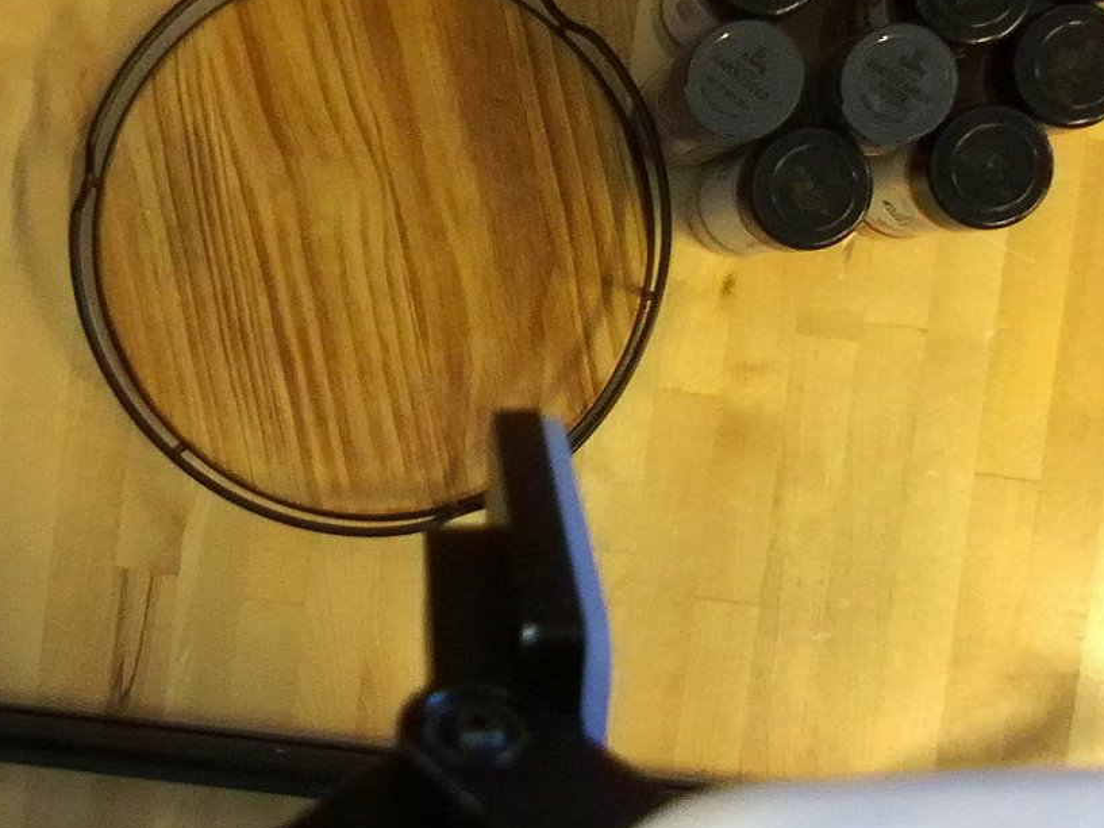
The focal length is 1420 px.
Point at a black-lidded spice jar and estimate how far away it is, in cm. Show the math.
Location: (787, 193)
Edges: (776, 136), (783, 249)
Size in the image = sqrt((783 - 776)**2 + (249 - 136)**2) = 113 px
Actual size ~ 4.0 cm
Depth = focal length * actual size / size in the image = 1420 * 4.0 / 113 = 50.3 cm
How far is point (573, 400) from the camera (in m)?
0.588
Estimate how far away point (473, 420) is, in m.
0.589
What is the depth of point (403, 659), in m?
0.620
